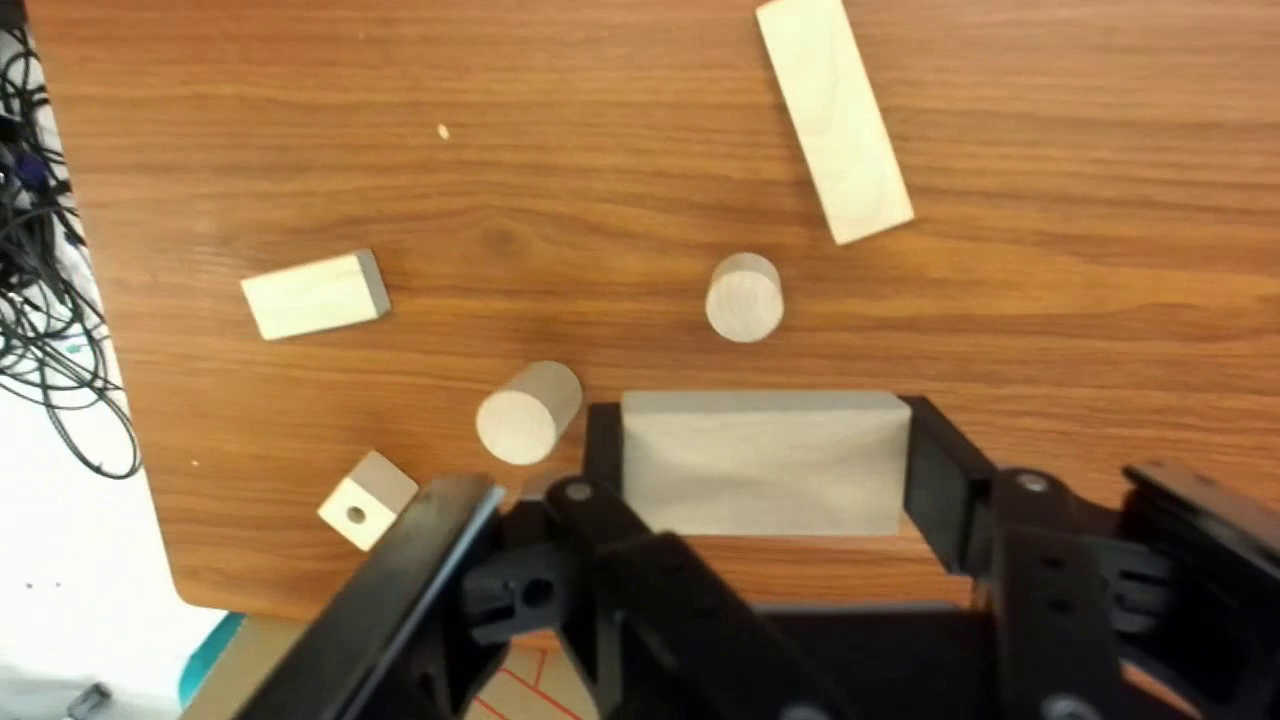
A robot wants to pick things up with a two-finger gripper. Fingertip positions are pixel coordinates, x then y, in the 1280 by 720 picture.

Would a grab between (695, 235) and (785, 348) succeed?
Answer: Yes

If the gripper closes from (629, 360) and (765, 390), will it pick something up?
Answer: No

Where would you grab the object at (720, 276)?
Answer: [[688, 281], [809, 296]]

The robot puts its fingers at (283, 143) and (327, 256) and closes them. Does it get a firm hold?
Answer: No

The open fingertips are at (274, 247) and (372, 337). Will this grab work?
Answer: Yes

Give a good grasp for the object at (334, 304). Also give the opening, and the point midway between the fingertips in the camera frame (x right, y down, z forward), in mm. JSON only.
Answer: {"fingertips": [[301, 239], [341, 343]], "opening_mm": 51, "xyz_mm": [-149, -33, 343]}

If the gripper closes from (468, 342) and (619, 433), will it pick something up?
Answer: Yes

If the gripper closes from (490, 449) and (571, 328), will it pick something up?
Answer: Yes

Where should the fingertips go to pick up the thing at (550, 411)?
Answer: [[487, 360], [588, 434]]

